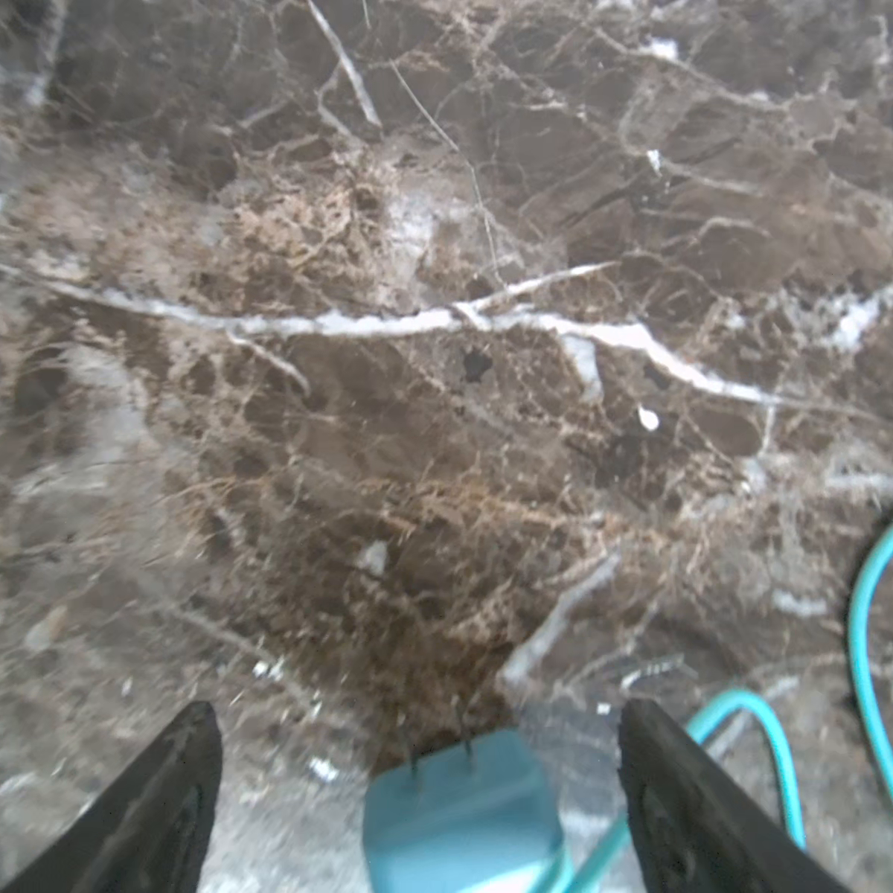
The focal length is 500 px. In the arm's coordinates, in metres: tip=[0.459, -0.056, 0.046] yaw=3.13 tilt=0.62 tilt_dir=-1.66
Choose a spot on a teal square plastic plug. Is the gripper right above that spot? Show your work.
Teal square plastic plug: pixel (456, 820)
Going straight down, the gripper lands at: (405, 680)
Error right in the image ≈ 0.009 m
Error up in the image ≈ -0.020 m
Image right, in the arm's axes = (cos(yaw), sin(yaw)) = (cos(3.13), sin(3.13)) = (-1.000, 0.012)
Image up, in the arm's axes = (-sin(yaw), cos(yaw)) = (-0.012, -1.000)
Move = error right × image right + error up × image up = 0.009 × (-1.000, 0.012) + (-0.020) × (-0.012, -1.000) = (-0.009, 0.020) m
Target = tip + move = (0.459, -0.056) + (-0.009, 0.020) = (0.450, -0.036) m
Length of the move = √((-0.009)² + 0.020²) = 0.022 m
Lined up (within 0.02 m)? 0.022 ≥ 0.02, so no
